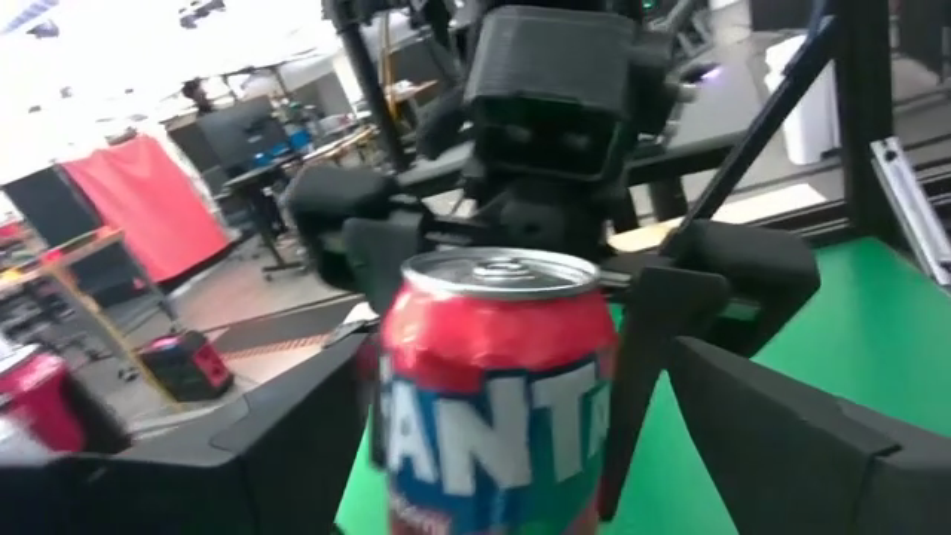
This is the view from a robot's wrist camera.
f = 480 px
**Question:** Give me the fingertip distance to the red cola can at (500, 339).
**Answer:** 8 mm

